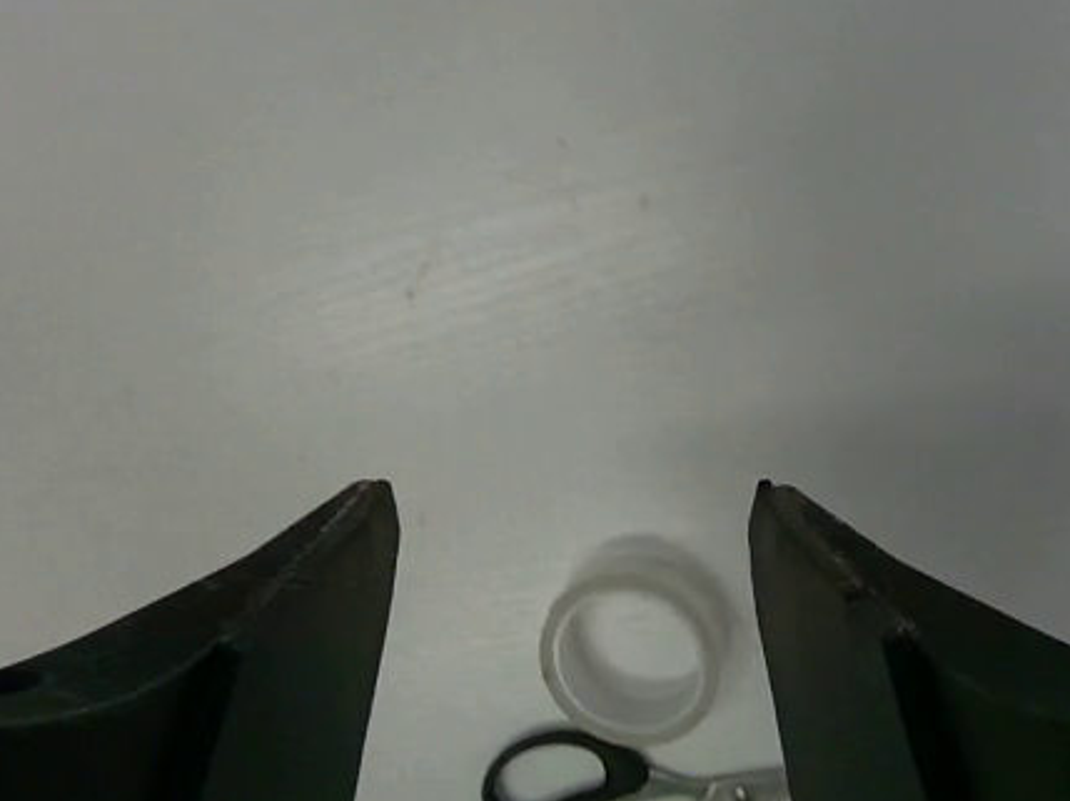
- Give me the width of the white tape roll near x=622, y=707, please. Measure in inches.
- 2.0 in
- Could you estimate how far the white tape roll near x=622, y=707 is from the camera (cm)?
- 29.0 cm
